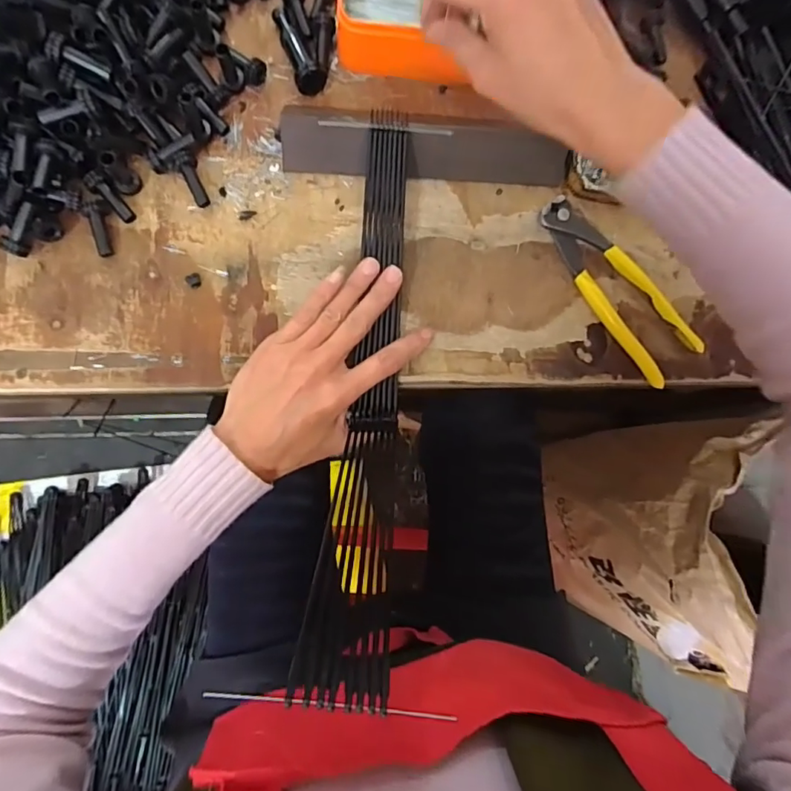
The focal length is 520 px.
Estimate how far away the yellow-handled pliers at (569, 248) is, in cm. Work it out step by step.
Edges: (563, 195), (693, 352)
Physical span parallel to the image plane ~ 16.3 cm
Span in pixels = sqrt((693 - 563)**2 + (352 - 195)**2) = 204 px
Depth = focal length * physical span / span in pixels = 520 * 16.3 / 204 = 41.5 cm
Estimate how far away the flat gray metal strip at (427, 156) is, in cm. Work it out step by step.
Edges: (280, 138), (567, 156)
Physical span parallel to the image plane ~ 22.1 cm
Span in pixels = sqrt((567 - 280)**2 + (156 - 138)**2) = 288 px
Depth = focal length * physical span / span in pixels = 520 * 22.1 / 288 = 39.9 cm
